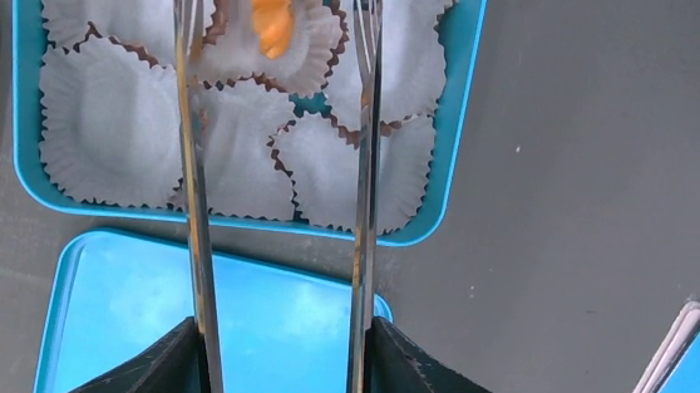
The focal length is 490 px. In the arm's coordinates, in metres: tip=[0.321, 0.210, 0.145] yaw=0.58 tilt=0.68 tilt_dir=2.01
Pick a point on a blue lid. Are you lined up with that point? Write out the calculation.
Blue lid: pixel (121, 286)
Going straight down, the gripper lands at: (262, 250)
Offset right in the image ~ -0.078 m
Offset up in the image ~ -0.019 m
Image right, in the arm's axes = (cos(yaw), sin(yaw)) = (cos(0.58), sin(0.58)) = (0.836, 0.548)
Image up, in the arm's axes = (-sin(yaw), cos(yaw)) = (-0.548, 0.836)
Move = offset right * image right + offset up * image up = -0.078 * (0.836, 0.548) + (-0.019) * (-0.548, 0.836) = (-0.055, -0.059) m
New position = tip + move = (0.321, 0.210) + (-0.055, -0.059) = (0.266, 0.151) m
Distance to move = sqrt((-0.055)**2 + (-0.059)**2) = 0.081 m
Lined up (within 0.02 m)? 0.081 >= 0.02, so no
